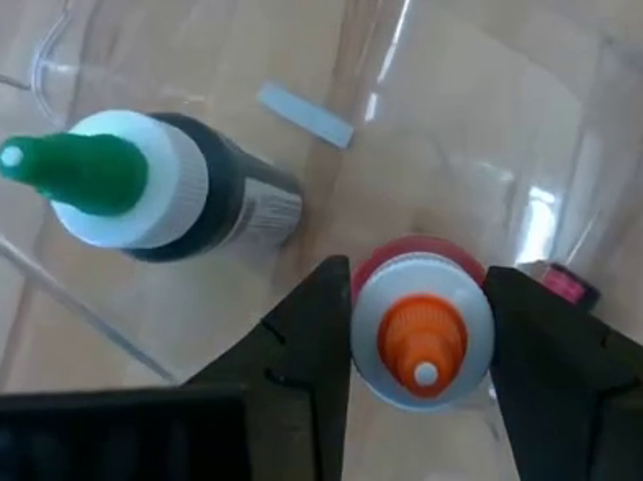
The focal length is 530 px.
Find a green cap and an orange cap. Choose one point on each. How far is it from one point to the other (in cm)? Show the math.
Green cap: pixel (85, 170), depth ≈ 8.3 cm
Orange cap: pixel (424, 328), depth ≈ 8.3 cm
Offset across the image ≈ 5.9 cm
Depth offset = 8.3 - 8.3 = 0.0 cm
Total distance = √(offset across the image² + depth offset²) = √(5.9² + 0.0²) = 5.9 cm
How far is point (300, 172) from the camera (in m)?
0.196
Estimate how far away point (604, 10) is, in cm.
19.3
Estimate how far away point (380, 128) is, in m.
0.196
